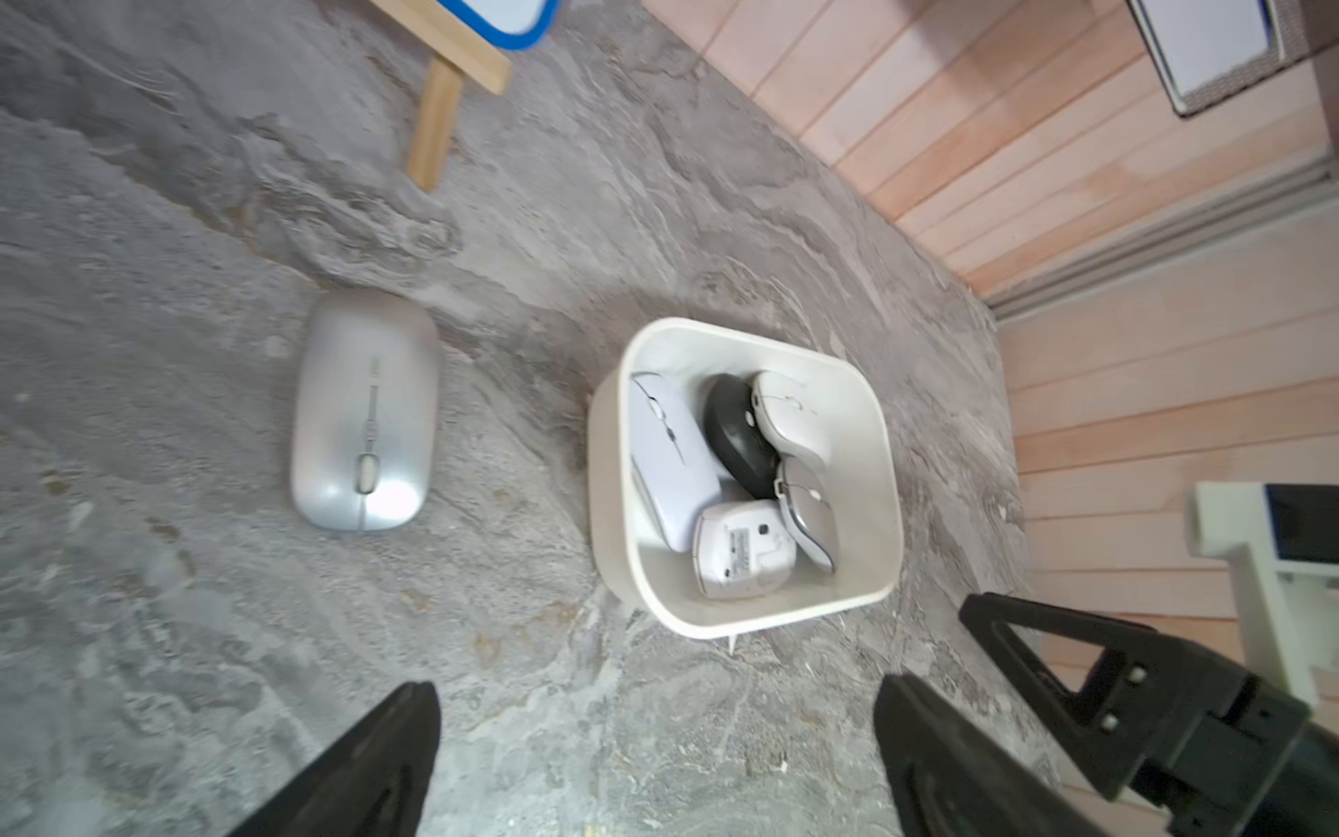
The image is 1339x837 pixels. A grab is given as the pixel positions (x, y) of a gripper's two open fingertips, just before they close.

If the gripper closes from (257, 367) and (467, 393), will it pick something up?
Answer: Yes

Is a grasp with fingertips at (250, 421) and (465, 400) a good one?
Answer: Yes

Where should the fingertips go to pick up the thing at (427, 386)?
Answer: [[266, 395], [455, 411]]

